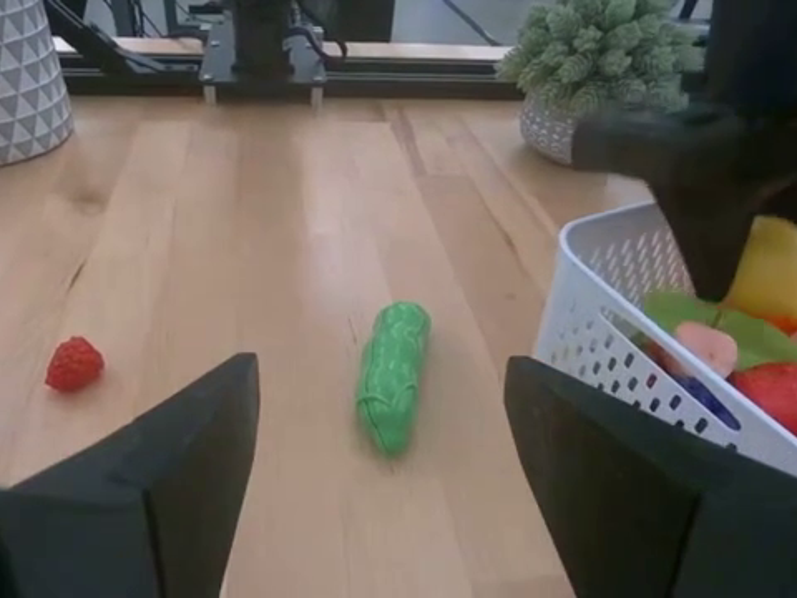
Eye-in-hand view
Determine the physical width of the strawberry. A rough figure will do.
3 centimetres
Estimate how far the lemon at column 774, row 269 lies from the cucumber at column 392, row 374 in the physical scene.
[A] 11 centimetres
[B] 18 centimetres
[B]
Teleop here, how wide is the cucumber so I can set the jaws? A rough figure will do.
3 centimetres
